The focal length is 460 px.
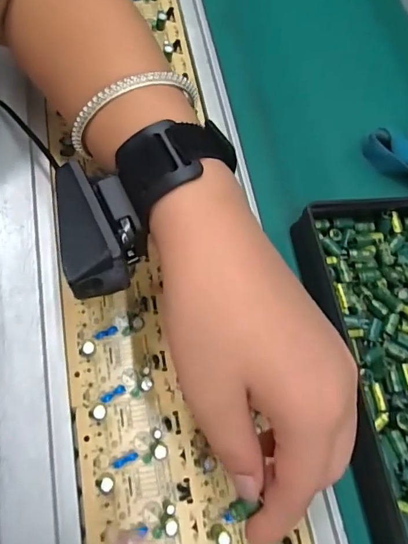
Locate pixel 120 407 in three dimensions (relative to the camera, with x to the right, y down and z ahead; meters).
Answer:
(-0.051, 0.077, 0.278)

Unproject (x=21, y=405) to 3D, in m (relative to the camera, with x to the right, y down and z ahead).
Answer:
(-0.101, 0.072, 0.256)

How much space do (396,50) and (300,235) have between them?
24.9cm

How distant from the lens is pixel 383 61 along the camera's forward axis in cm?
44.2

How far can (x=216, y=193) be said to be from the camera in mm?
197

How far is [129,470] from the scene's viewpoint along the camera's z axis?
271 mm

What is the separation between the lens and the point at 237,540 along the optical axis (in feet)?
0.906

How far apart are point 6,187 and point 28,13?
0.112 meters

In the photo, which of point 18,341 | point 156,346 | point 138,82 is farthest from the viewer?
point 156,346

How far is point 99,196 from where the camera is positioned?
0.705 feet

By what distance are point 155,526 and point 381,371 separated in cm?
15.3

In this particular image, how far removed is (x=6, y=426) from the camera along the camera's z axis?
0.249m

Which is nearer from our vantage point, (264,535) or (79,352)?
(264,535)

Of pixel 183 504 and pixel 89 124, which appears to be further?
pixel 183 504

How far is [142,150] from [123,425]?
163 millimetres

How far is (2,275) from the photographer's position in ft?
0.882

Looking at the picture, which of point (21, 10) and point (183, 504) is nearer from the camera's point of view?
point (21, 10)

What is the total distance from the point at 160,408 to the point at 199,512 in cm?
5.6

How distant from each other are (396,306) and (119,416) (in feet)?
0.594

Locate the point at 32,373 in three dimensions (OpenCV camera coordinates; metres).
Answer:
(-0.099, 0.056, 0.261)

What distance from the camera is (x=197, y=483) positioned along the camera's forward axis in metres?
0.278

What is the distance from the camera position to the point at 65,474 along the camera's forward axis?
0.864 ft

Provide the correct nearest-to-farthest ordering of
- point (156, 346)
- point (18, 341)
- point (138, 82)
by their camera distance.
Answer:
point (138, 82)
point (18, 341)
point (156, 346)
